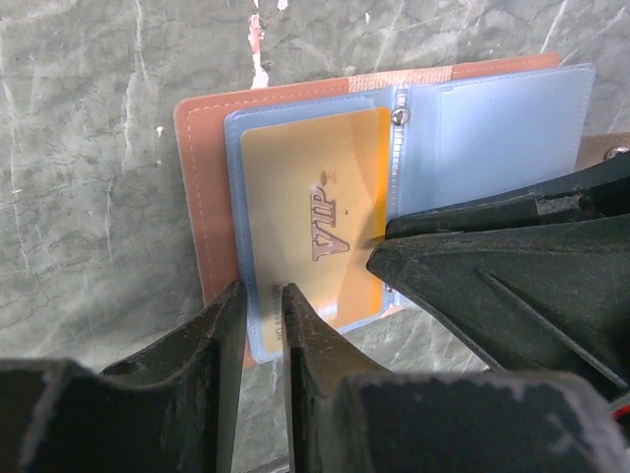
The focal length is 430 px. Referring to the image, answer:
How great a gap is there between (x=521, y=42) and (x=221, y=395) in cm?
17.6

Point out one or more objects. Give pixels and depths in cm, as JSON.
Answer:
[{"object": "yellow-orange credit card", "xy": [307, 197], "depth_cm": 14.6}, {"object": "tan card holder", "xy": [203, 197], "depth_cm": 13.4}]

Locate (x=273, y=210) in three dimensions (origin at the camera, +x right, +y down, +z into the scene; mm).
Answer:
(-14, -9, 143)

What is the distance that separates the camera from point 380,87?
5.96 inches

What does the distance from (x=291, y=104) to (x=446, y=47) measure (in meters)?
0.07

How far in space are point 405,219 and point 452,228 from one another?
0.056 ft

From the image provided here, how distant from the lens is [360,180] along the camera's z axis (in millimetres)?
154

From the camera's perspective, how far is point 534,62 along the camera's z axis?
0.18m

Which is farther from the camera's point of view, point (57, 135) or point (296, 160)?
point (296, 160)

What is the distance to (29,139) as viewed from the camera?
0.345ft

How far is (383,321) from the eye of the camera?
202 millimetres

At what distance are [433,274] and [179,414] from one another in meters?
0.11

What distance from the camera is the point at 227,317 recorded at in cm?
10.5

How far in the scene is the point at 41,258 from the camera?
117 millimetres

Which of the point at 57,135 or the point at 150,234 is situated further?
the point at 150,234

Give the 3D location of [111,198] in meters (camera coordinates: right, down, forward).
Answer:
(-0.060, -0.011, 0.121)

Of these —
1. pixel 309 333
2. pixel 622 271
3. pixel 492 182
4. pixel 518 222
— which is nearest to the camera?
pixel 309 333

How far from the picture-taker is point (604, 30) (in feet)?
0.66
